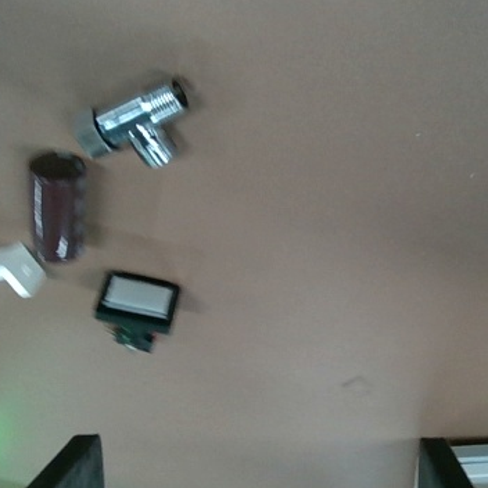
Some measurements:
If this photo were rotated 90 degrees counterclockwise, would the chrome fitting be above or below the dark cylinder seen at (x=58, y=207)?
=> above
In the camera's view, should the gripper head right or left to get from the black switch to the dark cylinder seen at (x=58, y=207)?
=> left
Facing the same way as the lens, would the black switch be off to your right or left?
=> left
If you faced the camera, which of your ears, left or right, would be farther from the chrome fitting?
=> left
